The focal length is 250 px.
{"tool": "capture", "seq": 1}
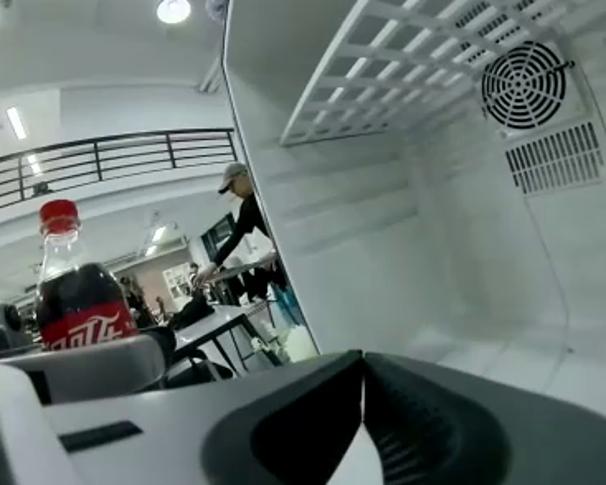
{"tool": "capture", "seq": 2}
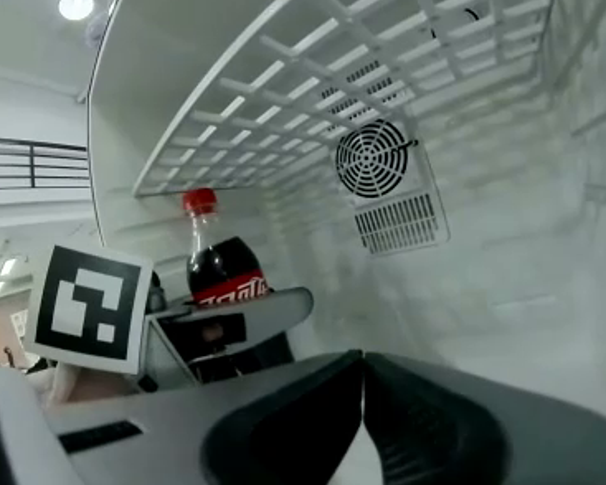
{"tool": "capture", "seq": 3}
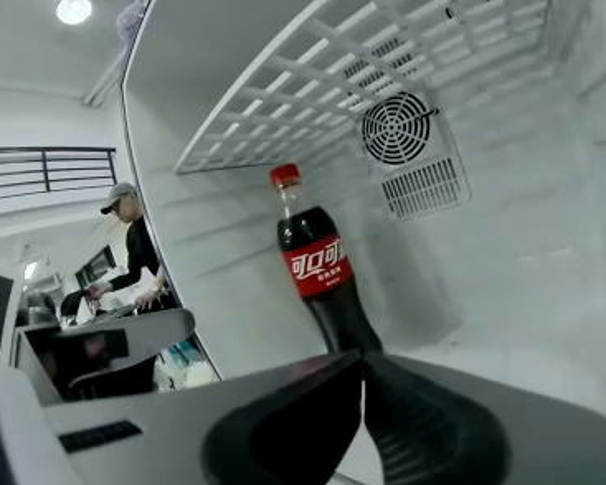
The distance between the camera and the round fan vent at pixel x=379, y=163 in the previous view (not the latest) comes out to 8.7 inches.
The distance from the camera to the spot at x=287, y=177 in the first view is 10.6 inches.
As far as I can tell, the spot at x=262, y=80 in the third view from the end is 10.3 inches from the camera.
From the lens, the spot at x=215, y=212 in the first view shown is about 212.4 inches away.
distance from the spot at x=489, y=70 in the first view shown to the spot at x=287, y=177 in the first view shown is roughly 9.1 inches
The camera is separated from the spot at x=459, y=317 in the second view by 8.4 inches.
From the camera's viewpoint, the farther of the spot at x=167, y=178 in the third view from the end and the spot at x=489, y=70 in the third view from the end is the spot at x=167, y=178 in the third view from the end.
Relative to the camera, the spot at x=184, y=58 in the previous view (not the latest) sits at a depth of 8.1 inches.
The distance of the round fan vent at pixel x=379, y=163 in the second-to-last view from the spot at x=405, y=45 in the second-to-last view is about 4.9 inches.
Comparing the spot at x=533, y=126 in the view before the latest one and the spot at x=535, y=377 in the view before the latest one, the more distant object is the spot at x=535, y=377 in the view before the latest one.
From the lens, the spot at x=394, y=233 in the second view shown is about 9.6 inches away.
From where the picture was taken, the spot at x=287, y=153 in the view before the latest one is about 10.2 inches away.
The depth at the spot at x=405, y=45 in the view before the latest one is 7.4 inches.
